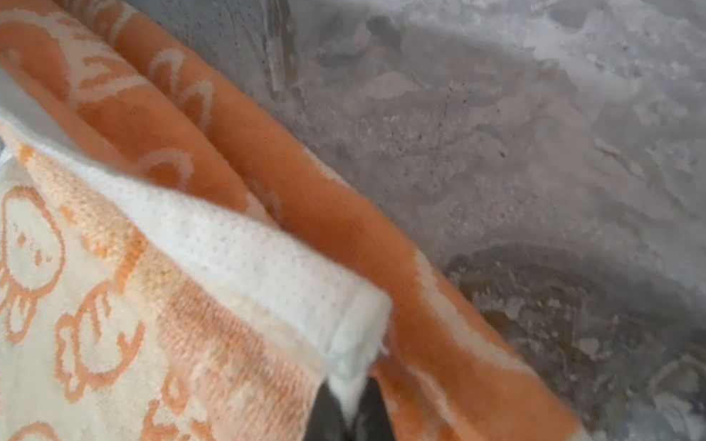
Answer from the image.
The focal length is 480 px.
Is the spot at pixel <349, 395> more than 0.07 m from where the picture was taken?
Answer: Yes
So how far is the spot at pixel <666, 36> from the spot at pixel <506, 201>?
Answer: 0.059 m
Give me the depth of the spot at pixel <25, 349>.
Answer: 0.224 m
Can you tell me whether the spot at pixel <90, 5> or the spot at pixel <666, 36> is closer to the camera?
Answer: The spot at pixel <666, 36>
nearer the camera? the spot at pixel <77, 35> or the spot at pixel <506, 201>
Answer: The spot at pixel <506, 201>
